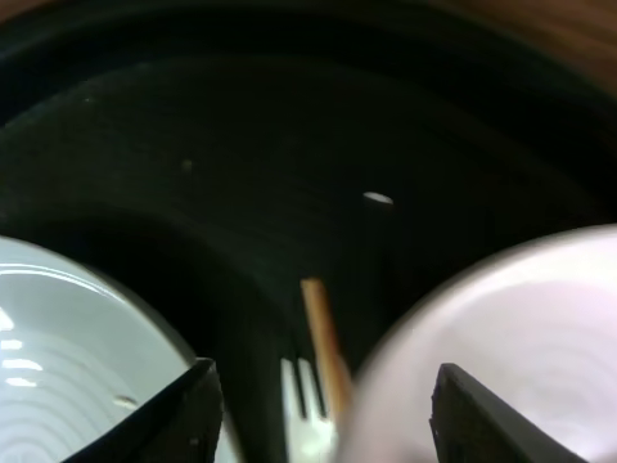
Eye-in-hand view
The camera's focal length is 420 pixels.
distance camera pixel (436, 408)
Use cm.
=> about 9.2 centimetres
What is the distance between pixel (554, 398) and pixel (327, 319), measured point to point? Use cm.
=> about 7.1 centimetres
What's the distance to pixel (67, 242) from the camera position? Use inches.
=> about 5.9 inches
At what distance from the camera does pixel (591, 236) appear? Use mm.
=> about 105 millimetres
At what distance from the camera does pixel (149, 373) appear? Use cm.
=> about 14.5 centimetres
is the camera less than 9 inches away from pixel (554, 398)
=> yes
